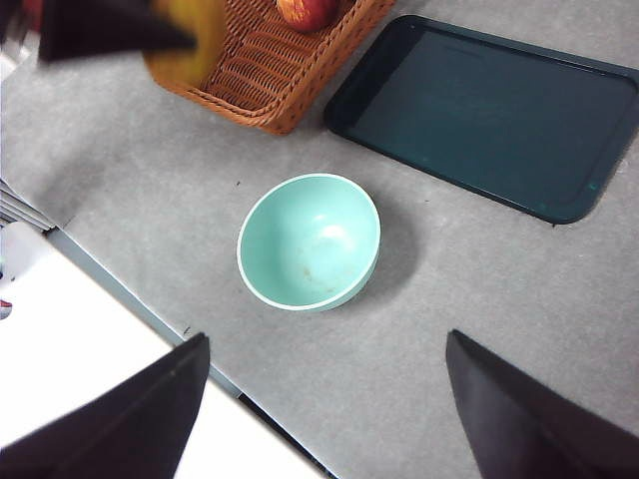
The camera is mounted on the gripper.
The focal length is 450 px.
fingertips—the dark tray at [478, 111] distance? About 14.3 inches.
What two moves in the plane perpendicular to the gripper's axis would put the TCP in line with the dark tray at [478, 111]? Right by 5.6 inches / up by 1.2 inches.
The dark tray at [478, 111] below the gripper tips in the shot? No.
